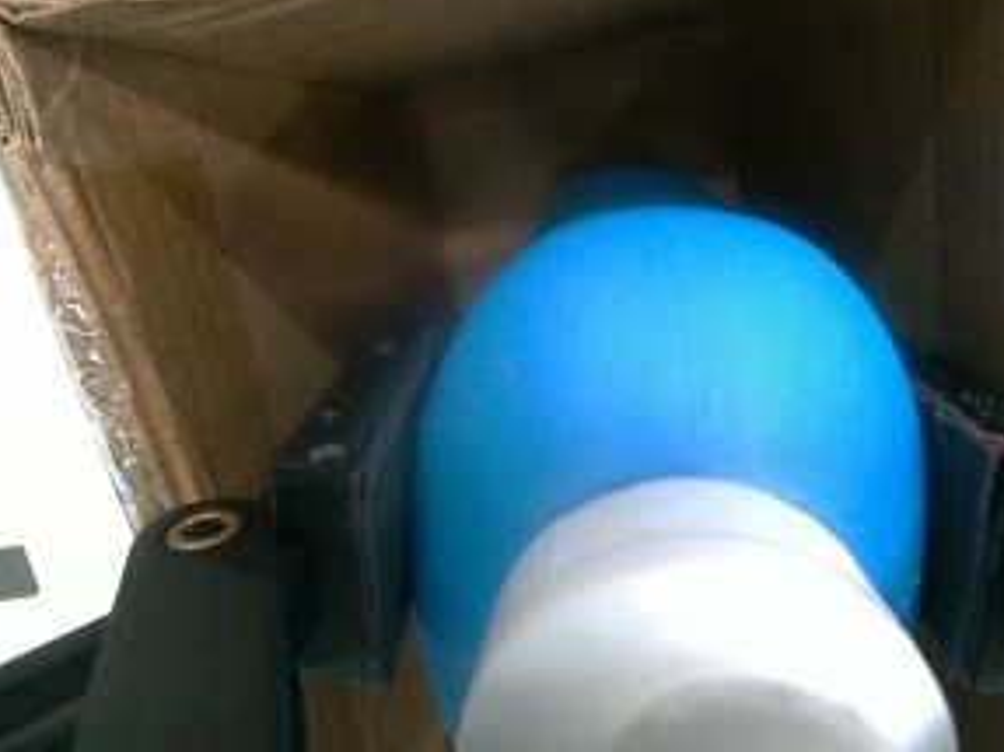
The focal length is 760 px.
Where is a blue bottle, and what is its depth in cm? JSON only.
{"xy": [669, 480], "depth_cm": 6.5}
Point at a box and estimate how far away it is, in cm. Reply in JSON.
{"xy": [306, 92], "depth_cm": 13.6}
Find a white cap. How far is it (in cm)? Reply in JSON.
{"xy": [697, 634], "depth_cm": 5.0}
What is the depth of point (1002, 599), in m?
0.07
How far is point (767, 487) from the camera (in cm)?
6.7
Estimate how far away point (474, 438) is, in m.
0.07
